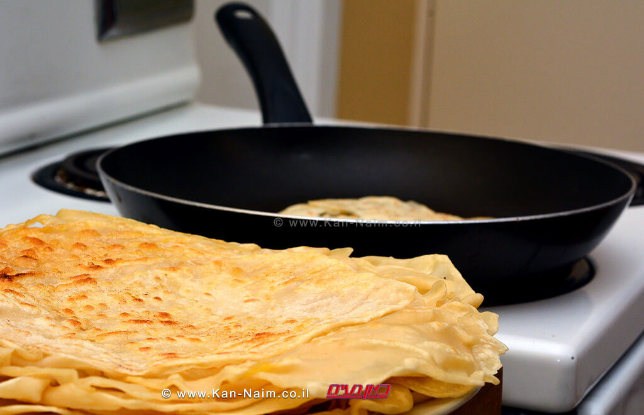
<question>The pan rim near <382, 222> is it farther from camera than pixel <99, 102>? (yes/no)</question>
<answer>no</answer>
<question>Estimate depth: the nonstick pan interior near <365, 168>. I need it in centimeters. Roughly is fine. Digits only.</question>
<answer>72</answer>
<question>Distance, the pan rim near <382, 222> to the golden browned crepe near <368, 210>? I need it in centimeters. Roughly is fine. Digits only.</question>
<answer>17</answer>
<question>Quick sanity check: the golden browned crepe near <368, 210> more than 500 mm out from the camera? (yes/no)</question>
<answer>yes</answer>
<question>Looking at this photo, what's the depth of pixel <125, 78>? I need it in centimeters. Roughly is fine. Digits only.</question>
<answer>88</answer>
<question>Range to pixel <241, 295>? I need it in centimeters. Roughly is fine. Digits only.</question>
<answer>43</answer>
